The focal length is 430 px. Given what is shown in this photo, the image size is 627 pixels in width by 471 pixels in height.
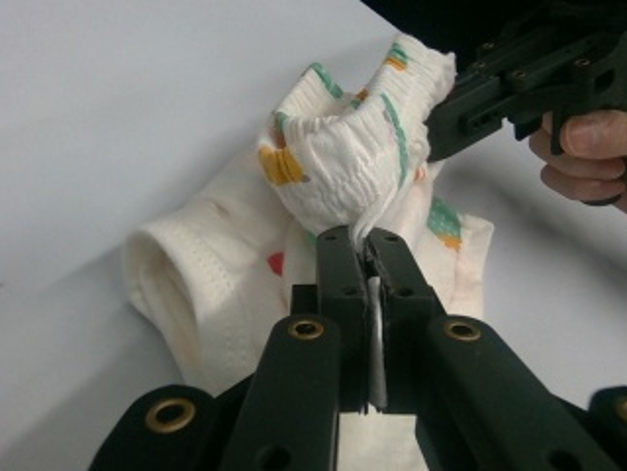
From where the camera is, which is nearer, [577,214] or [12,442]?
[12,442]

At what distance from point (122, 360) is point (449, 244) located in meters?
0.154

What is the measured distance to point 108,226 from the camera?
0.138 metres

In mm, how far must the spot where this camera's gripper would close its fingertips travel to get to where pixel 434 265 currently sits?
90

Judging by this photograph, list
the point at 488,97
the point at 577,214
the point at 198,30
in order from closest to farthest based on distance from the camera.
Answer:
the point at 488,97, the point at 198,30, the point at 577,214

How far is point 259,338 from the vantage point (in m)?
0.096

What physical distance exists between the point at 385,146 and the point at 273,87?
0.445 feet

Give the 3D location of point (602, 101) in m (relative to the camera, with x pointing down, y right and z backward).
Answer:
(-0.053, 0.113, -0.164)

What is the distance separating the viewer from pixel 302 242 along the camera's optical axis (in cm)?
12.7

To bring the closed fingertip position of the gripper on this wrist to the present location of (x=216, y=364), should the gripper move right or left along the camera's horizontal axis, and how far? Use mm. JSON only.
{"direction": "left", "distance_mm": 32}

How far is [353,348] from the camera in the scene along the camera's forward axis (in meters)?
0.081

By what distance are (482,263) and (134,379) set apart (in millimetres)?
170

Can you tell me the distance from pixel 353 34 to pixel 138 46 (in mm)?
185

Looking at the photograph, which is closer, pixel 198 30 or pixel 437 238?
pixel 437 238

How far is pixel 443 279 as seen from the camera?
19.1cm

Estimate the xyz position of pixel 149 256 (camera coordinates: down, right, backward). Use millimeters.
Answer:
(5, -38, -99)

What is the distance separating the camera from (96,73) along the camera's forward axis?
0.588ft

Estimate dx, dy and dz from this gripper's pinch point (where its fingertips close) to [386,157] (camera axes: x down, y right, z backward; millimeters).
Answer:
(-29, 9, -4)

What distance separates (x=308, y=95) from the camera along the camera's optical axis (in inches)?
5.85

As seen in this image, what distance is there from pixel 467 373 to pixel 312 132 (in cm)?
7.0

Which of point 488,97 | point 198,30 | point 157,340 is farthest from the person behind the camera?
point 198,30

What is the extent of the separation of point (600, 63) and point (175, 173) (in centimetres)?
16.4

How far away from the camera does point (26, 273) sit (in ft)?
0.386

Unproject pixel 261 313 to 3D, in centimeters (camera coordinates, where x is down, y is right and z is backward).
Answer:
(1.8, -1.2, -10.0)

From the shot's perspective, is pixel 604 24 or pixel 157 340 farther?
pixel 604 24

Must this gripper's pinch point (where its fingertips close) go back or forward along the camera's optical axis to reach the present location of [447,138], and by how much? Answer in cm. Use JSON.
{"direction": "forward", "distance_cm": 5.7}

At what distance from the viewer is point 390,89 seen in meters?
0.132
